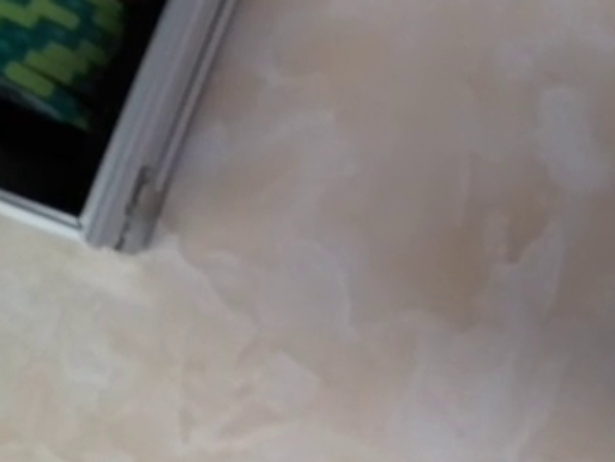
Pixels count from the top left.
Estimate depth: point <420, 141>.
21.0 cm
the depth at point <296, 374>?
20.9 cm
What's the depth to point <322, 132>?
21.3 cm
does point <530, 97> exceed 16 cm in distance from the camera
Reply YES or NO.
YES
